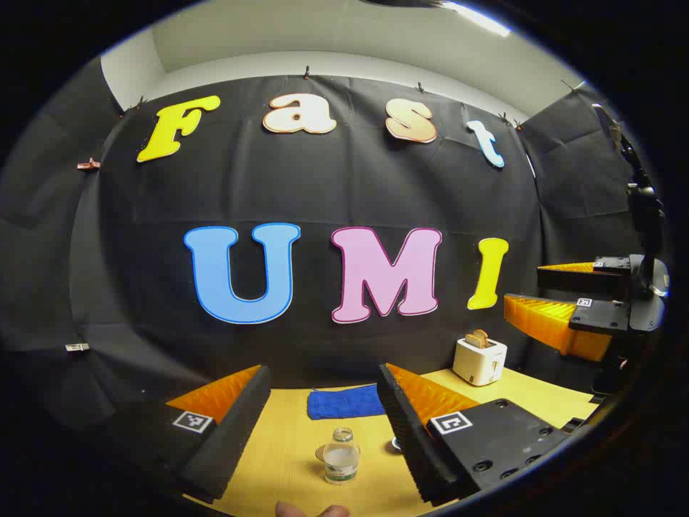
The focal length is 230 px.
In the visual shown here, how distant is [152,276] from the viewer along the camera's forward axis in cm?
57.5

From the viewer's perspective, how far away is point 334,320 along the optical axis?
69.4 cm

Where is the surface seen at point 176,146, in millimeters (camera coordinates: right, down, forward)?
(-586, -465, 575)

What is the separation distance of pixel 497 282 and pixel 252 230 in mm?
960

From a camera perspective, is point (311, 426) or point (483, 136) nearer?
point (311, 426)

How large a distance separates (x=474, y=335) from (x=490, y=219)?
0.537 meters

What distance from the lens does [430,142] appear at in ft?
2.463

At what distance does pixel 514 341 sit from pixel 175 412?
133.9cm

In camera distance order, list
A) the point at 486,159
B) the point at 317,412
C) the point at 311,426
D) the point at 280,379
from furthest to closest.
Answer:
the point at 486,159 → the point at 280,379 → the point at 317,412 → the point at 311,426

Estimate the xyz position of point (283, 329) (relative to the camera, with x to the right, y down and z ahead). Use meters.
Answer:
(-0.186, 0.247, 0.668)

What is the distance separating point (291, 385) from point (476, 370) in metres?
0.700

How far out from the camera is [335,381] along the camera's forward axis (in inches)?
28.96

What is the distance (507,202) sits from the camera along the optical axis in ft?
2.687

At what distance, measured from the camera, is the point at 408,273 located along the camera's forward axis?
2.393ft

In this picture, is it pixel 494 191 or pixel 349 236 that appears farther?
pixel 494 191

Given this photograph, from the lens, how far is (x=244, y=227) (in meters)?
0.630

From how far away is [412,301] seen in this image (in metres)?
0.741
